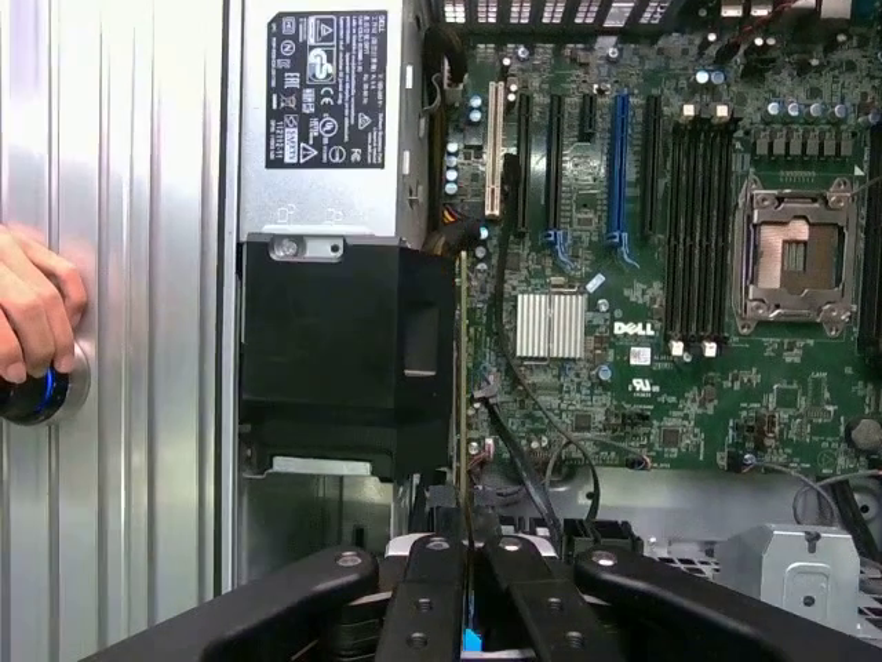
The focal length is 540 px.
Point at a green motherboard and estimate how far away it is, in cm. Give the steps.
Position in the image: (684, 348)
Edges: (663, 37), (663, 468)
Apparent span = 468 - 37 = 431 px
Actual span: about 28.5 cm
Distance = focal length * actual span / apparent span = 540 * 28.5 / 431 = 35.7 cm
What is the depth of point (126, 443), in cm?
40.9
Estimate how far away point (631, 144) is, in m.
0.356
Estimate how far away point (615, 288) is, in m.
0.361
